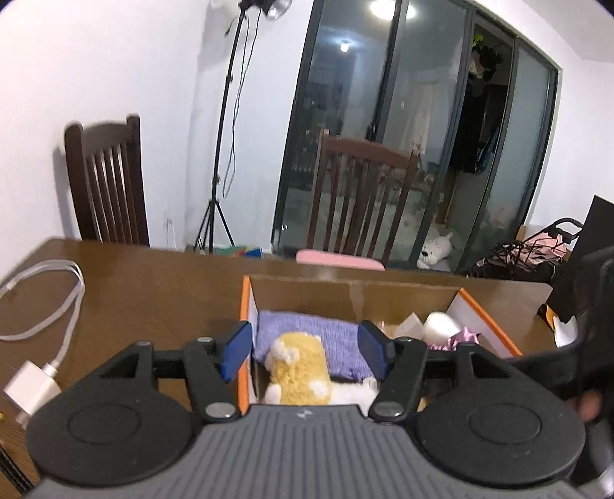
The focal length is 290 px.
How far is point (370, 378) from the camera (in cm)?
25.9
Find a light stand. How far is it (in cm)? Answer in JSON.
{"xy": [276, 12], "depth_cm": 107.5}
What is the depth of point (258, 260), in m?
0.52
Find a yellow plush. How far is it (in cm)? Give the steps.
Pixel: (295, 361)
Opposite edges: (266, 368), (327, 369)
Span in pixels = sqrt((327 - 266)^2 + (369 - 368)^2) = 61 px
True span: about 5.6 cm
Distance from the camera = focal length * true span / span in pixels = 290 * 5.6 / 61 = 26.6 cm
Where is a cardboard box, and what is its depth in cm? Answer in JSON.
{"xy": [346, 300], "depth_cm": 38.1}
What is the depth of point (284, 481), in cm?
3.9
